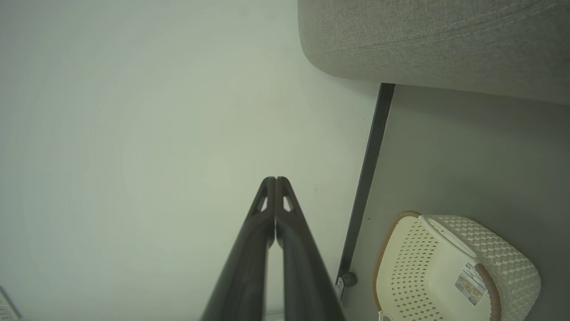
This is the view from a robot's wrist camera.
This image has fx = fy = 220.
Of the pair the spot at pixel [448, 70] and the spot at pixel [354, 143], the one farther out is the spot at pixel [354, 143].
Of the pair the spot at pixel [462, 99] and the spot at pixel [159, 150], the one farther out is the spot at pixel [159, 150].
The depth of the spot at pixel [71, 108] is 19.3 inches.
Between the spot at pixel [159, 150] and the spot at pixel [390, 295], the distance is 27.9 inches.
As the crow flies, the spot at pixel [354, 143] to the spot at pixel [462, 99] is 11.7 inches.
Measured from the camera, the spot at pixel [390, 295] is 21.5 inches away.
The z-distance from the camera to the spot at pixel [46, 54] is 17.0 inches.
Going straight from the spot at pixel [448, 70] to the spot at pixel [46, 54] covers 28.2 inches.
